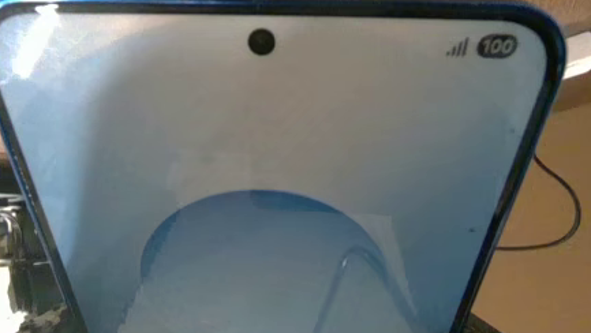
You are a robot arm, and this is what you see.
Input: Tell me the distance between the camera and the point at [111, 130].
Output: 0.063 metres.
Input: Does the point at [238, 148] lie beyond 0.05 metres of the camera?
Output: Yes.
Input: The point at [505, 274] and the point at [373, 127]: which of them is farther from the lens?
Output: The point at [505, 274].
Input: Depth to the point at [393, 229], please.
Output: 0.073 metres.
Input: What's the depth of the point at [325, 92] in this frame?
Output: 0.060 metres.
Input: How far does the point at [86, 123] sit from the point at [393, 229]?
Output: 0.050 metres.
